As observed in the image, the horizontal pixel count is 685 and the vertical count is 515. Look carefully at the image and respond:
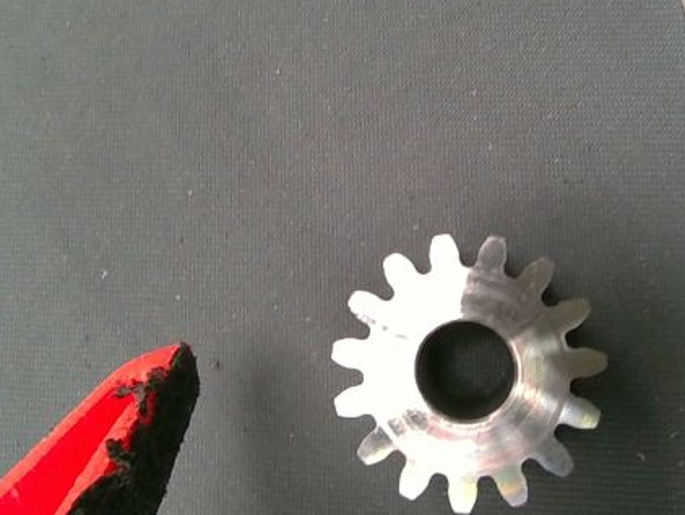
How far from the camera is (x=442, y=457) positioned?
95mm

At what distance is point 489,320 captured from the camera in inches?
3.78

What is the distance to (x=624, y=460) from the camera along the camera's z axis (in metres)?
0.110

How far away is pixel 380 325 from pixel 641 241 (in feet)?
0.171

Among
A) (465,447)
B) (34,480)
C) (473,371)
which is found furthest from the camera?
(473,371)

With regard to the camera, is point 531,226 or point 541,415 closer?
point 541,415

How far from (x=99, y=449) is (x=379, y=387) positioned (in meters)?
0.040

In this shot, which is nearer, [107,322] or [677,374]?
[677,374]

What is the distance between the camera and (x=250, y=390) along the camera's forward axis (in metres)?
0.125

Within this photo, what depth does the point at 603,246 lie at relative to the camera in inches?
4.45

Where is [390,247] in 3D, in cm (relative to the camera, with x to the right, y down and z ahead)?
(0.9, -0.2, 12.1)

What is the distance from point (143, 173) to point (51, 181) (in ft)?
0.067

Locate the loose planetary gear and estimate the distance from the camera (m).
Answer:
(468, 371), 0.115 m

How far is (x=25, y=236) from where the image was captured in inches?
5.41

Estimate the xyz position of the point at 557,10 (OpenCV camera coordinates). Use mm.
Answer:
(42, -49, 118)

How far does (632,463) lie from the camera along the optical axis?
109mm

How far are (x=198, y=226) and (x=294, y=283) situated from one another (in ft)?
0.075

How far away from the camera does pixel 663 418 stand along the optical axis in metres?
0.109
